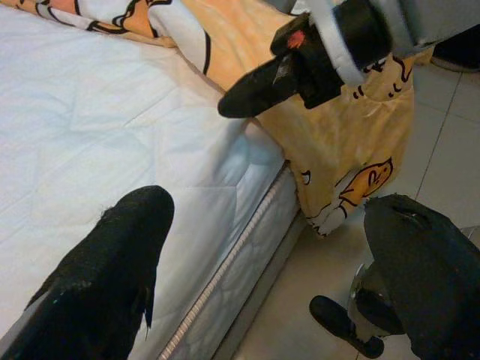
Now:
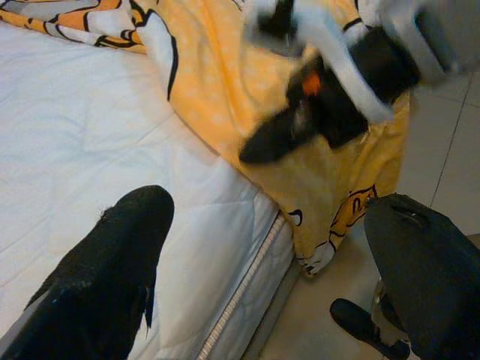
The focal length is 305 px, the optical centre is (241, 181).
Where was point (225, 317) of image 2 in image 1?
[203, 299]
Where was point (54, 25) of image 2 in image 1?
[46, 7]
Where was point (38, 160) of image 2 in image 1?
[24, 137]
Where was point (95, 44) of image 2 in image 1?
[87, 29]
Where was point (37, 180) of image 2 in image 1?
[22, 156]
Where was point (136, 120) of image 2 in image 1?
[125, 103]
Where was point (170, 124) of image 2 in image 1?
[158, 109]
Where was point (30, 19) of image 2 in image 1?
out of view
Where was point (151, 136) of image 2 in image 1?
[139, 119]
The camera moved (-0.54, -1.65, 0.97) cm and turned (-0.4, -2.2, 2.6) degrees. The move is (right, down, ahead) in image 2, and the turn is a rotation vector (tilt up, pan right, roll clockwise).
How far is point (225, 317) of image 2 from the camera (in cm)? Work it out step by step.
In image 1: (203, 299)
Lens distortion: small
Corrected for the turn = (203, 299) rotated by (0.4, 2.2, -2.6) degrees = (220, 297)
Disparity in y = 297 − 317 = -20 px
Pixels from centre = 297 − 181 = 116 px
Depth = (focal length × move down − pixels from centre × move ahead) ÷ disparity = (305 × (-1.65) − 116 × 0.97) ÷ (-20) = (-503.25 − 112.52) ÷ (-20) = -615.77 ÷ (-20) = 30.8 cm
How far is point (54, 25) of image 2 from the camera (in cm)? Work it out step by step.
In image 1: (46, 7)
Lens distortion: small
Corrected for the turn = (46, 7) rotated by (0.4, 2.2, -2.6) degrees = (54, 17)
Disparity in y = 17 − 25 = -8 px, too small to triangulate
Estimated depth ≈ 42.5 cm
